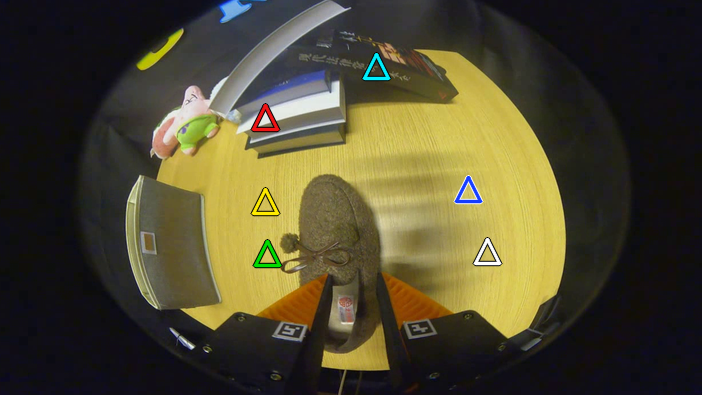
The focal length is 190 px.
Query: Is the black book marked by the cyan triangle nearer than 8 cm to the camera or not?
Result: No
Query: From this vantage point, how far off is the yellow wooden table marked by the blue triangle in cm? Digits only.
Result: 20.1
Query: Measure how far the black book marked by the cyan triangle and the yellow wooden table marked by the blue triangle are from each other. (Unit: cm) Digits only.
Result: 21.5
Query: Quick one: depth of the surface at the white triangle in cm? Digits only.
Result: 17.5
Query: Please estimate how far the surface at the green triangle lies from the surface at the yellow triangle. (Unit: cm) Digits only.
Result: 9.5
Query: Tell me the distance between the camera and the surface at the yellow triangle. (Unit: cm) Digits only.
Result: 28.0
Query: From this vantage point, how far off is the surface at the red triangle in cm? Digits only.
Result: 23.3
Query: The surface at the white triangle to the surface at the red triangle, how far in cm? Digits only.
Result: 36.4
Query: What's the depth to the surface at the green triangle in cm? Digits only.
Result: 25.6
